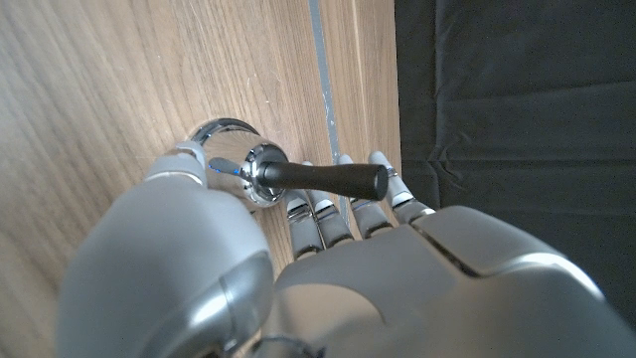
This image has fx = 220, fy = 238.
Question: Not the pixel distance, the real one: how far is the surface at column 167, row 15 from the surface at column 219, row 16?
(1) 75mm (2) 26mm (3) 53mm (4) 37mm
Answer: 4

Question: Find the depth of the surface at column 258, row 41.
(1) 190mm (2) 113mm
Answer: 1

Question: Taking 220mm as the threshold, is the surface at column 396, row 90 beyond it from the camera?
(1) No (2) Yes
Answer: 2

